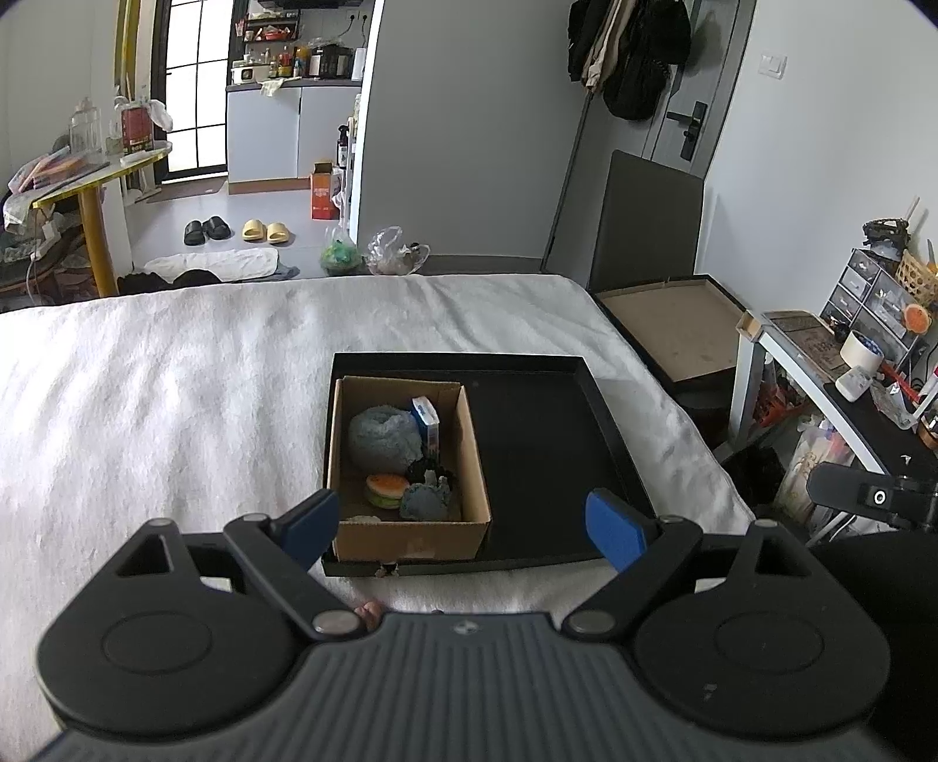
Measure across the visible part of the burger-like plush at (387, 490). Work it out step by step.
Physical size ≈ 4.1 cm
Endpoints: (365, 485), (402, 494)
Size in pixels = sqrt((402 - 365)^2 + (494 - 485)^2) = 38 px
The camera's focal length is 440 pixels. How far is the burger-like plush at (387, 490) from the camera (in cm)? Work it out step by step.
Depth = focal length * physical size / size in pixels = 440 * 4.1 / 38 = 47.5 cm
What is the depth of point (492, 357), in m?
0.687
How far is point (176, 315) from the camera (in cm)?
70.2
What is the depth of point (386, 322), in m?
0.782
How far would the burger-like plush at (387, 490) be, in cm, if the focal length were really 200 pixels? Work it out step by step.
Depth = focal length * physical size / size in pixels = 200 * 4.1 / 38 = 21.6 cm
